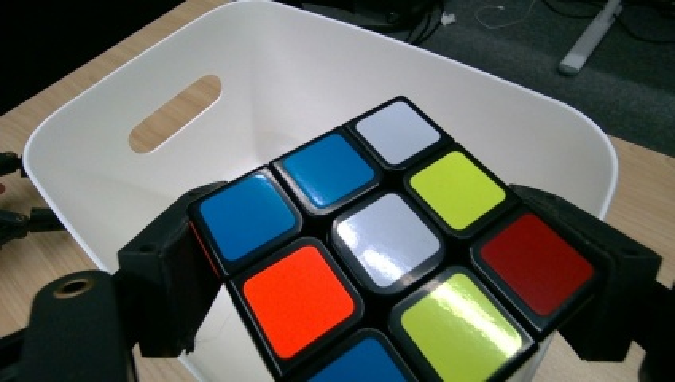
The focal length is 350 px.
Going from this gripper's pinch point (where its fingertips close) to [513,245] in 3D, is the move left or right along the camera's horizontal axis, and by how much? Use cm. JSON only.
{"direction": "right", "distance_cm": 2.7}

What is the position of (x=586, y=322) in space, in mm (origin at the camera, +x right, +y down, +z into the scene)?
(51, 27, 70)

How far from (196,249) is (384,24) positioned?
1.626m

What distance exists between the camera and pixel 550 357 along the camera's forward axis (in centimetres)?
23.3

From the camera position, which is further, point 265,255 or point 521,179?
point 521,179

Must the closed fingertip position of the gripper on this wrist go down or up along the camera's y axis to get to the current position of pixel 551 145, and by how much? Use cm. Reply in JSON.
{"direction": "up", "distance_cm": 3.0}

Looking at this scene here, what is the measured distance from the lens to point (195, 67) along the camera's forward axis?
0.827ft

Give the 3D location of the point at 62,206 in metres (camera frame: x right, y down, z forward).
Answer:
(-0.133, 0.008, 0.167)

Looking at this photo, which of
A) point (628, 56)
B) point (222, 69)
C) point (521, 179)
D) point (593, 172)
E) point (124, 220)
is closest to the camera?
point (593, 172)

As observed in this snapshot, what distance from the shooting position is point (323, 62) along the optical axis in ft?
0.817

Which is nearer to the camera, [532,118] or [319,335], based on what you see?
[319,335]

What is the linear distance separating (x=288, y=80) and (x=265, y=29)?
0.042m

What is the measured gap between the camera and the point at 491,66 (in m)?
1.336

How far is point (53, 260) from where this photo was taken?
0.318 m

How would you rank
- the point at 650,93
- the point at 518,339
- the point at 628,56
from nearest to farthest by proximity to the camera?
1. the point at 518,339
2. the point at 650,93
3. the point at 628,56

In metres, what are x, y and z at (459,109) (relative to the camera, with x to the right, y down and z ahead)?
(0.072, -0.048, 0.203)

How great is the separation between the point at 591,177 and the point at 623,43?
1634mm

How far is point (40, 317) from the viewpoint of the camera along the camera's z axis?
55mm

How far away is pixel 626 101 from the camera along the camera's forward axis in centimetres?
117.3

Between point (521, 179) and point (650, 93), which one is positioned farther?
point (650, 93)

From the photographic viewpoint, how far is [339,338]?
0.061 metres

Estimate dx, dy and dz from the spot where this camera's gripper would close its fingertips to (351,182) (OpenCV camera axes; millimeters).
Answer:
(-6, -8, -34)

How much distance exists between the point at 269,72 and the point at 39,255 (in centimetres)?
27.7

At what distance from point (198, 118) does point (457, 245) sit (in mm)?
254

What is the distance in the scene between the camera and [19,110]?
0.447 metres

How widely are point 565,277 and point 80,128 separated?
9.94 inches

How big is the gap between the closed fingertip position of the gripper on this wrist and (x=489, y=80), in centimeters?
11.7
